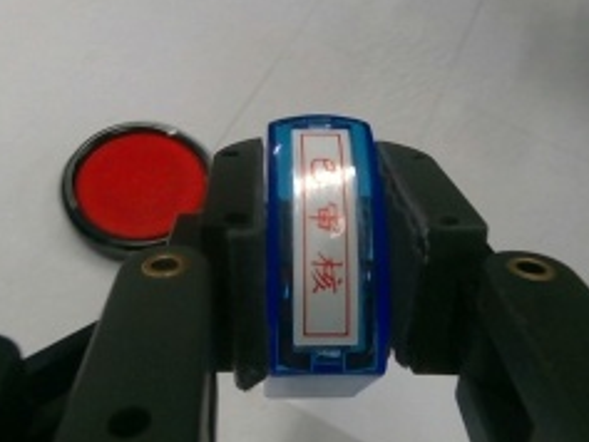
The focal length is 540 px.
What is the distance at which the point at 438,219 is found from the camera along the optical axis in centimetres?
8.7

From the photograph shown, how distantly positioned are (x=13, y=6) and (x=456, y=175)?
259 millimetres

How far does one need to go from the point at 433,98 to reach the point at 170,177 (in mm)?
161

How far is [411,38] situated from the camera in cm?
33.7

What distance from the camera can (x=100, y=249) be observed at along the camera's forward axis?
22.2cm

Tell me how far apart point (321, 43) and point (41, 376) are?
284 mm

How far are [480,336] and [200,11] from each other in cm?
28.8

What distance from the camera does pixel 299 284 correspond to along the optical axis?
0.322 ft

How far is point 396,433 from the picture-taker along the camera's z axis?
211mm

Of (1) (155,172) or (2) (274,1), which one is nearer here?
(1) (155,172)

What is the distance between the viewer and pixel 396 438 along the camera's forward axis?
0.211 m

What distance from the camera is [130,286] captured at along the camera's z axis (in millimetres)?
74

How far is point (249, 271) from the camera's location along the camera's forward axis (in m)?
0.088

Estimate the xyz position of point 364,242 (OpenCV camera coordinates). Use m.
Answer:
(0.013, 0.004, 0.100)

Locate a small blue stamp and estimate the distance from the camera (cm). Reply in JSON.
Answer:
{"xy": [326, 259], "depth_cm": 9.9}

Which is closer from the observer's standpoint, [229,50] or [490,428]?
[490,428]

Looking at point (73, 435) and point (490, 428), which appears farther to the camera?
point (490, 428)

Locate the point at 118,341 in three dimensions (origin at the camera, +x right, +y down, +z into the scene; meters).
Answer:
(-0.021, 0.014, 0.064)
